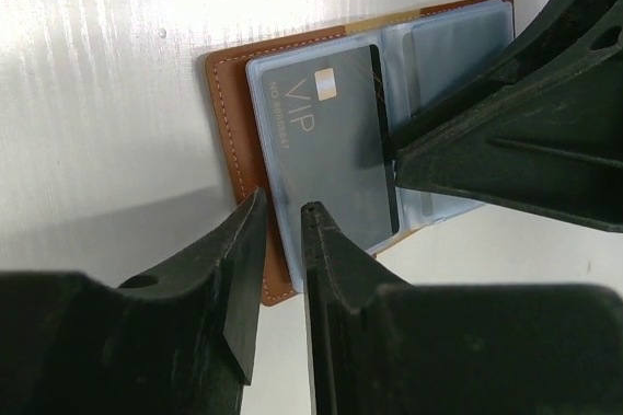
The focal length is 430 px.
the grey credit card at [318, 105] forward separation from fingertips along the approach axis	0.038 meters
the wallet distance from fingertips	0.055 meters
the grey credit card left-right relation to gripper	right
